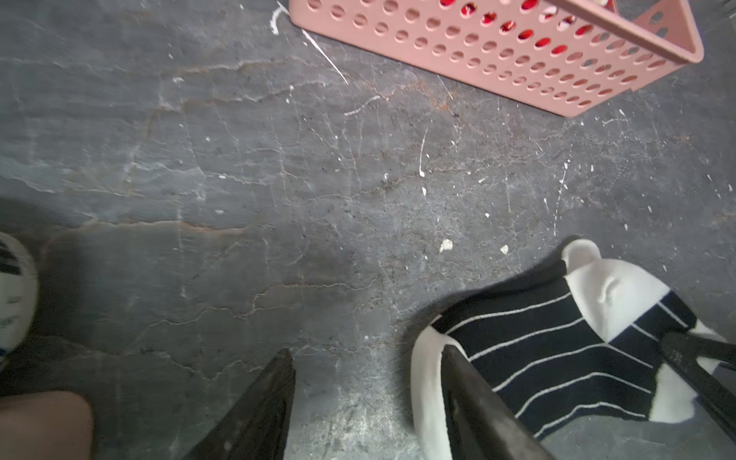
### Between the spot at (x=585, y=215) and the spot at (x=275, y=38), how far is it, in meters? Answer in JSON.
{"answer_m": 0.29}

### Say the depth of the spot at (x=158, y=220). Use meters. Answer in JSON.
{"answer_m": 0.13}

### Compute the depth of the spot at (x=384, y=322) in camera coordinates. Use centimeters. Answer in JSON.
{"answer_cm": 15}

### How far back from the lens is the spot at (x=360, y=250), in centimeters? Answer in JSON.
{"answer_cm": 16}

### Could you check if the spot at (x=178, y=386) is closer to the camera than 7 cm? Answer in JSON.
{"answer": false}

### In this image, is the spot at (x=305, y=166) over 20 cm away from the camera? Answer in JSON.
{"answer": false}

